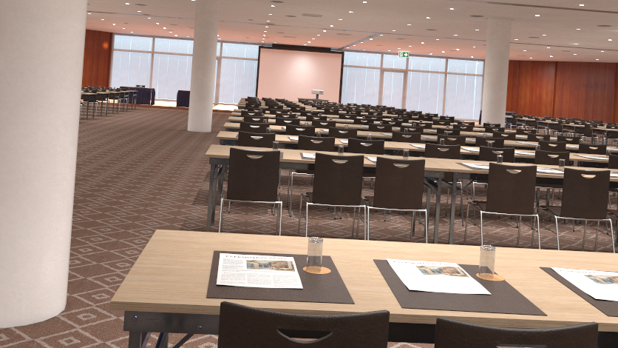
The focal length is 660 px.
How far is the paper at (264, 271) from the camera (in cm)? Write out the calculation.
Endpoints: (218, 269), (298, 273)
Real size: about 28.6 cm
Size in pixels = sqrt((298 - 218)^2 + (273 - 269)^2) = 80 px
Depth = focal length * real size / size in pixels = 660 * 28.6 / 80 = 235.9 cm
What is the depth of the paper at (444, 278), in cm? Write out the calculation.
Endpoints: (386, 259), (489, 293)
Real size: about 40.1 cm
Size in pixels = sqrt((489 - 386)^2 + (293 - 259)^2) = 108 px
Depth = focal length * real size / size in pixels = 660 * 40.1 / 108 = 245.1 cm
